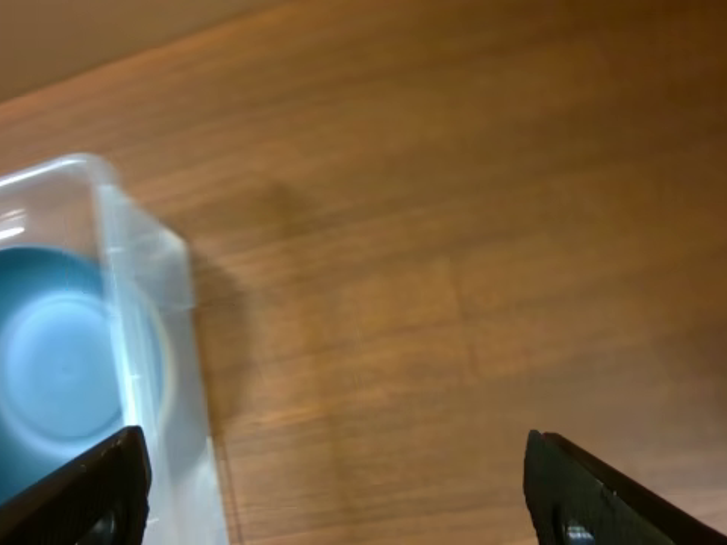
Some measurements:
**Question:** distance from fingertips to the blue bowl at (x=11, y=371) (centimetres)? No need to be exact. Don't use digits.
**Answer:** Forty-three centimetres.

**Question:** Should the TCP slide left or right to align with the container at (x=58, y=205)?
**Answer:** Left.

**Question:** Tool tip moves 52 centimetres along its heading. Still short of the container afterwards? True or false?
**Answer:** False.

